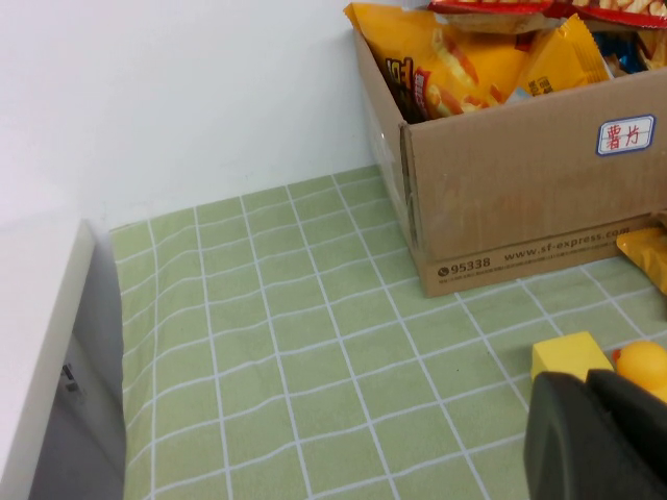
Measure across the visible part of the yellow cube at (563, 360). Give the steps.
Actual size ~ 4.6 cm
Opposite edges: (530, 368), (601, 351)
Size in the image = sqrt((601 - 530)**2 + (368 - 351)**2) = 73 px
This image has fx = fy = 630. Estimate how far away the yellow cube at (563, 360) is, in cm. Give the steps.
Distance = focal length * actual size / size in the image = 630 * 4.6 / 73 = 39.7 cm
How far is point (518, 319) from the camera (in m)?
0.484
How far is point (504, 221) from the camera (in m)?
0.468
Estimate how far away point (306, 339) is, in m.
0.507
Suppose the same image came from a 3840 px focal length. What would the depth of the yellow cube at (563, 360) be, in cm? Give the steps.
Distance = focal length * actual size / size in the image = 3840 * 4.6 / 73 = 242.0 cm
